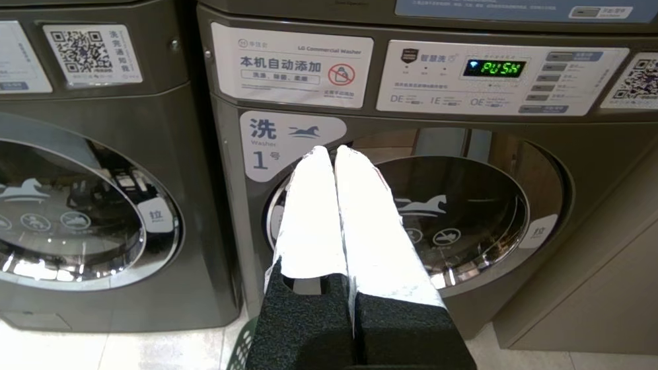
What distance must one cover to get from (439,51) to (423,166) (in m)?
0.22

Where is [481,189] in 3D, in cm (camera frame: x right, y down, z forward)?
(25.3, 0.8, 73.7)

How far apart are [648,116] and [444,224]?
341mm

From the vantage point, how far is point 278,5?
1.496 ft

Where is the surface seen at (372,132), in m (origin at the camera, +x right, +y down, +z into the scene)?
(0.057, -0.073, 0.598)

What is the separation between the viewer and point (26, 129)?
59.5 centimetres

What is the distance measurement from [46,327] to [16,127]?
780 mm

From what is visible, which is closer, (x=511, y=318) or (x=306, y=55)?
(x=306, y=55)

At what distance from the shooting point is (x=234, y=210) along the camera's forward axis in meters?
0.79

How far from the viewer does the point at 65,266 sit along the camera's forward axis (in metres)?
0.90

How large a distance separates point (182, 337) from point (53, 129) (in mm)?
796

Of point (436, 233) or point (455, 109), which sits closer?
point (455, 109)

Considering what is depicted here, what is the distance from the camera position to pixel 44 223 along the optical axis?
0.78 meters

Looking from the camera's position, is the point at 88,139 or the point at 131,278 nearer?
the point at 88,139

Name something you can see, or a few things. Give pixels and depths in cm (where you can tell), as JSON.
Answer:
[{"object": "washer", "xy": [435, 215], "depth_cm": 78.6}, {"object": "laundry basket", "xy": [234, 368]}]

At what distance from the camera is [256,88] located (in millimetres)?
546

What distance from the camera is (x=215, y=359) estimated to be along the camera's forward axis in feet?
3.86

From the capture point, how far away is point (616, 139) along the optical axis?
0.65 meters
